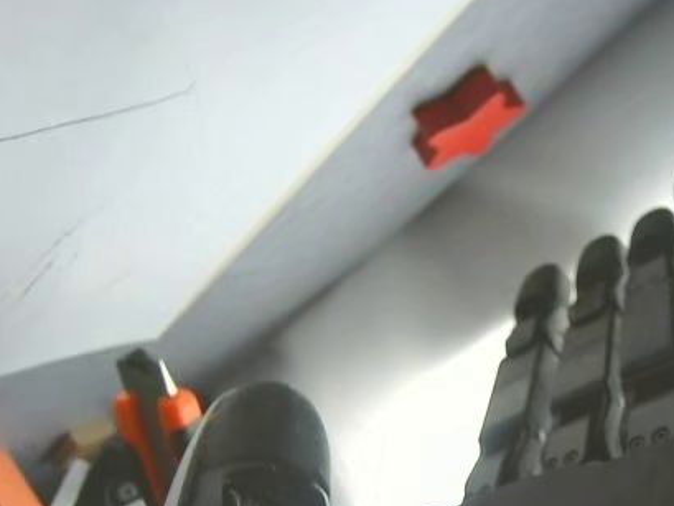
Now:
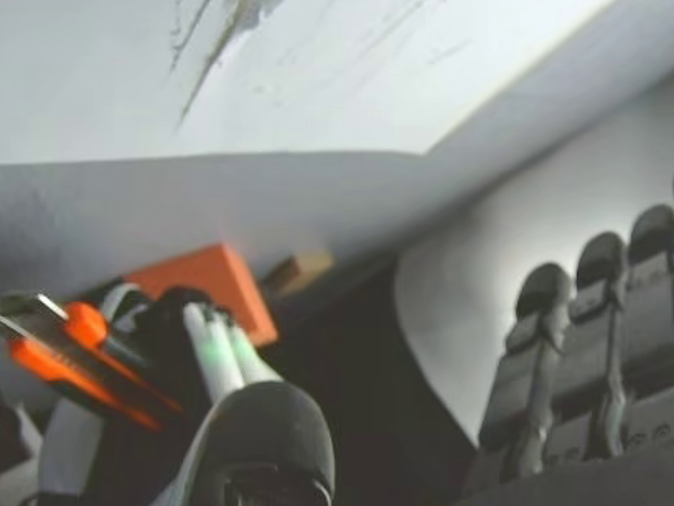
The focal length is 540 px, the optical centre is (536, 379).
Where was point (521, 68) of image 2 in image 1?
[227, 259]
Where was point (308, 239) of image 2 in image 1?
[76, 417]
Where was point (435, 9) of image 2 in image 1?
[74, 261]
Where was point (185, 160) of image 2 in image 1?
out of view
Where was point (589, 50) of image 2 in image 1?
[300, 229]
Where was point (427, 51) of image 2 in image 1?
[94, 282]
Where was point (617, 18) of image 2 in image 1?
[310, 207]
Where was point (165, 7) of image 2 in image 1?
out of view
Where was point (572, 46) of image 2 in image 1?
[276, 233]
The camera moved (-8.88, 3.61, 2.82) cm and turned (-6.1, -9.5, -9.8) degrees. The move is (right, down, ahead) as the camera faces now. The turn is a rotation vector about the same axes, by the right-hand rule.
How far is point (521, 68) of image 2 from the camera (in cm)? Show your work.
In image 1: (227, 259)
Lens distortion: small
Corrected for the turn = (227, 259) rotated by (6.1, 9.5, 9.8) degrees = (356, 166)
Disparity in x = 356 − 521 = -165 px
Pixels from centre = 356 − 536 = -180 px
Depth = (focal length × move right − pixels from centre × move ahead) ÷ disparity = (540 × (-8.88) − (-180) × 2.82) ÷ (-165) = (-4795.2 − (-507.6)) ÷ (-165) = -4287.6 ÷ (-165) = 26.0 cm
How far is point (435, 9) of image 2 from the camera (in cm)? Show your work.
In image 1: (74, 261)
Lens distortion: small
Corrected for the turn = (74, 261) rotated by (6.1, 9.5, 9.8) degrees = (226, 152)
Disparity in x = 226 − 435 = -209 px
Pixels from centre = 226 − 536 = -310 px
Depth = (focal length × move right − pixels from centre × move ahead) ÷ disparity = (540 × (-8.88) − (-310) × 2.82) ÷ (-209) = (-4795.2 − (-874.2)) ÷ (-209) = -3921 ÷ (-209) = 18.8 cm
